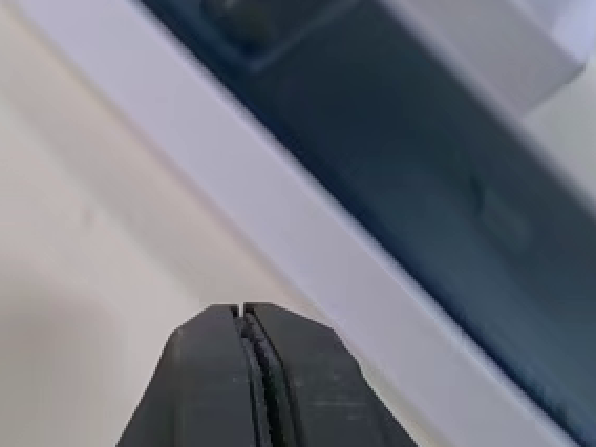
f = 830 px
Which has the larger depth value, the point at (242,378) or the point at (370,229)?

The point at (370,229).

What distance separates the point at (370,229) from the point at (40,141)? (in inches)

2.4 inches.

How far are the point at (122,84) and the point at (376,210) from each other? (in inches)

2.0 inches.

Need depth of the point at (189,135) from the camera. (in inches)

5.8 inches.

What depth would a depth sensor at the camera report for the point at (40,141)? (in inches)

5.5 inches.

